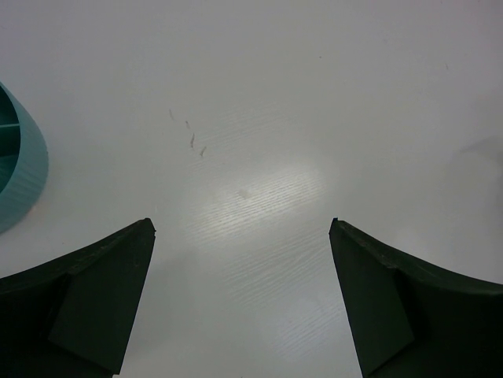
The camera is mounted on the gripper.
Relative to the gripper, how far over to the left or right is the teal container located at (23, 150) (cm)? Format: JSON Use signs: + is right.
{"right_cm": -16.5}
